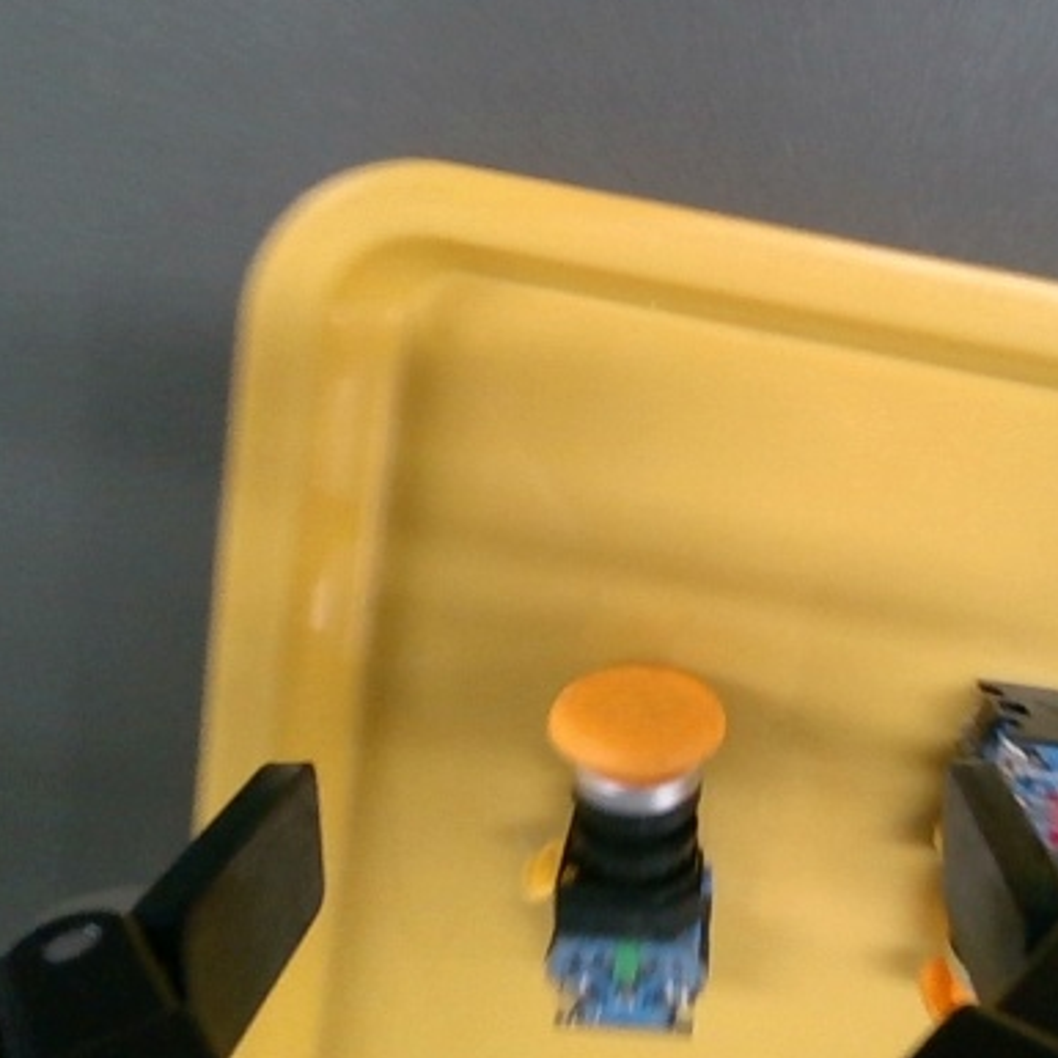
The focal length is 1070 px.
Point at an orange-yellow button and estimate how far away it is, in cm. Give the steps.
Position in the image: (638, 724)
Edges: (548, 725), (724, 725)
Apparent size = 724 - 548 = 176 px
True size ≈ 3.8 cm
Depth = focal length * true size / apparent size = 1070 * 3.8 / 176 = 23.1 cm
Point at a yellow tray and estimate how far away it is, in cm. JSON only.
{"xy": [559, 432], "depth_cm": 24.3}
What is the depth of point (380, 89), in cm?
23.2
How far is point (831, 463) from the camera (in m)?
0.241
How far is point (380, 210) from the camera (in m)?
0.209
